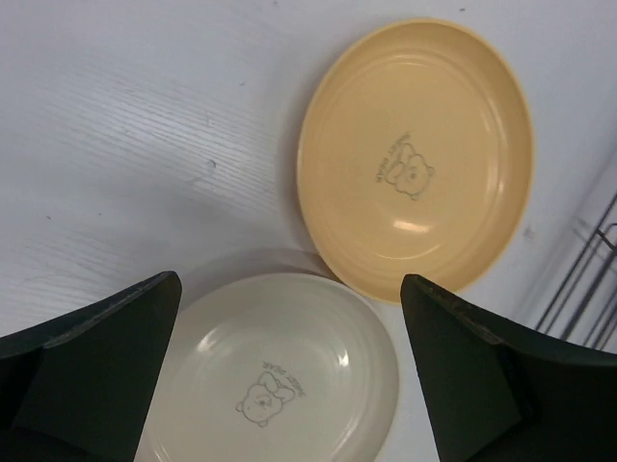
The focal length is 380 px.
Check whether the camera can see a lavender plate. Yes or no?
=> No.
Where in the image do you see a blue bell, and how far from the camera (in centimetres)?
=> I don't see any blue bell in this image.
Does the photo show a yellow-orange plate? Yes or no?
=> Yes.
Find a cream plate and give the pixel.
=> (280,375)
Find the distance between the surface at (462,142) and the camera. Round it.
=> It's about 30 cm away.
